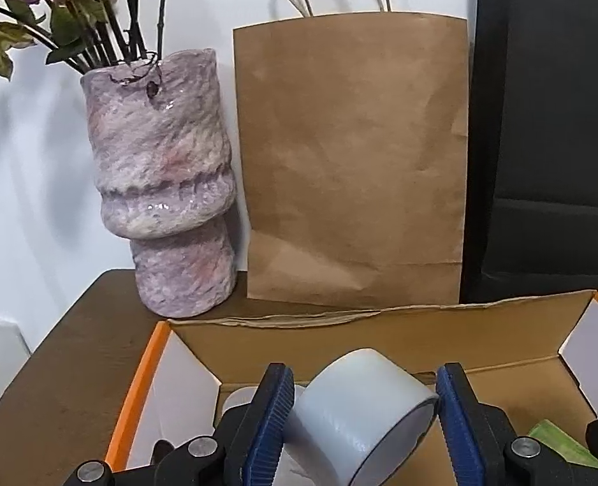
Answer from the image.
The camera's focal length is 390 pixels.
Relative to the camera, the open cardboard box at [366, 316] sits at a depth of 9.6 in.
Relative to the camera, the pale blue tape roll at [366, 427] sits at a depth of 3.3 in.
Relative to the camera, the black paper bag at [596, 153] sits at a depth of 9.0 in.
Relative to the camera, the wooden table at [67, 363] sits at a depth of 12.3 in.
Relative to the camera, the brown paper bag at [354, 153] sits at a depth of 12.2 in.
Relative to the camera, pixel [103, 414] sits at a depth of 10.3 in.
